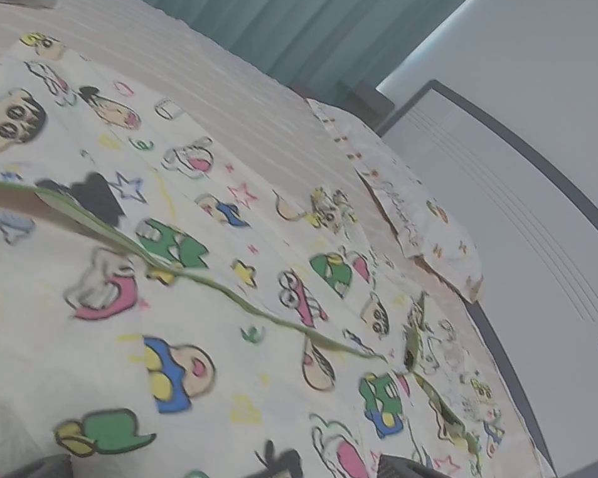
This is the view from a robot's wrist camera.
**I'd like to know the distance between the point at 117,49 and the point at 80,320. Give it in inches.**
Approximately 17.2 in

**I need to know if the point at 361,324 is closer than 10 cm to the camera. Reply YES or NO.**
NO

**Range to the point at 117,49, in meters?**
Approximately 0.380 m

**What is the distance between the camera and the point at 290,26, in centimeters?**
Approximately 138.7 cm

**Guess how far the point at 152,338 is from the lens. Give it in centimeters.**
Approximately 12.8 cm

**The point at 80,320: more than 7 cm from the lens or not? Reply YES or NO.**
YES

